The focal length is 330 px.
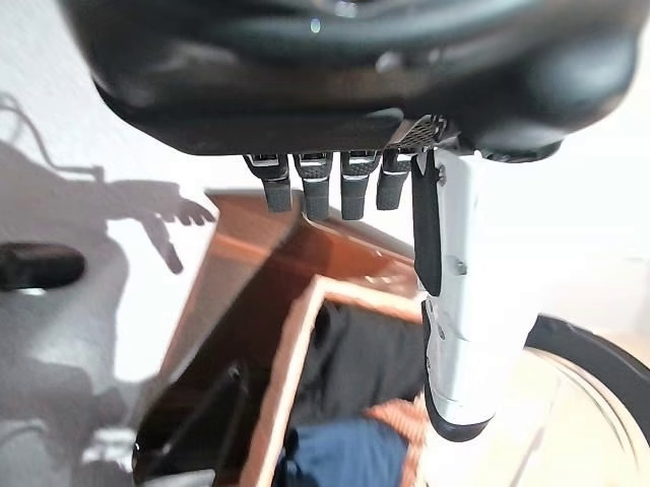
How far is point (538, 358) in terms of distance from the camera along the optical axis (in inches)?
18.79

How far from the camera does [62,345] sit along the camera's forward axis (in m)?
0.455

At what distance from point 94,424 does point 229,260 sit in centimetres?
30.6

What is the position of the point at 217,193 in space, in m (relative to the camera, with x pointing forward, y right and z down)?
(0.603, -0.214, -0.083)

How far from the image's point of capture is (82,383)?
46.7 centimetres

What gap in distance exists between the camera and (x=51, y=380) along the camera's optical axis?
0.445 meters

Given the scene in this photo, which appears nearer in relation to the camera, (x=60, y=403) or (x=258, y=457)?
(x=258, y=457)

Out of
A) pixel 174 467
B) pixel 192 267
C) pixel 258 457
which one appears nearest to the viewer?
pixel 258 457

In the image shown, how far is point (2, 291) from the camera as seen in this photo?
15.77 inches

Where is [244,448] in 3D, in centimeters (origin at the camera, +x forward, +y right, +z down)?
(30.4, -8.4, 19.4)

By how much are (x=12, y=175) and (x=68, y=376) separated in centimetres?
28.2

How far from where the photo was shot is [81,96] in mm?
477

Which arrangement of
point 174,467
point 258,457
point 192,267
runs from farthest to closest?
point 192,267 → point 174,467 → point 258,457

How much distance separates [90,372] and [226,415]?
0.889 feet

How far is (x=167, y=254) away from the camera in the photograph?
21.46 inches

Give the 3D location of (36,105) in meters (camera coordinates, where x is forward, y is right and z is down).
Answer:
(0.444, -0.405, -0.181)

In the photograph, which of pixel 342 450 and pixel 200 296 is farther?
pixel 200 296

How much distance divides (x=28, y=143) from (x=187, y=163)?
20.3cm

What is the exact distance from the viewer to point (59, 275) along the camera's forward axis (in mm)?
431

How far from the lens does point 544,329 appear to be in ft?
1.611

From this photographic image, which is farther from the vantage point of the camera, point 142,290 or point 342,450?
point 142,290

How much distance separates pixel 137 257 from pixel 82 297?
3.49 inches

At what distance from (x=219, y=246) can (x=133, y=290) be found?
0.152m
